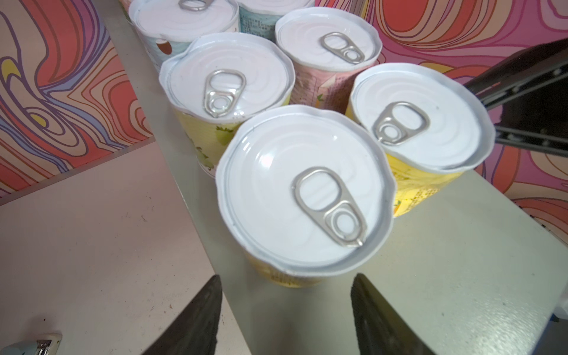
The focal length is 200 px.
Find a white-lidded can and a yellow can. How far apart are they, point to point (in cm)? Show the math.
White-lidded can: at (332, 43), depth ~ 13.9 cm
Yellow can: at (427, 120), depth ~ 10.6 cm
Gap across the image ~ 7.2 cm
Depth gap = 13.9 - 10.6 = 3.3 cm
Distance = sqrt(gap across the image**2 + depth gap**2) = sqrt(7.2**2 + 3.3**2) = 7.9 cm
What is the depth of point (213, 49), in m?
0.127
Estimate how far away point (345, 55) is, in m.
0.132
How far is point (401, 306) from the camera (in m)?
0.118
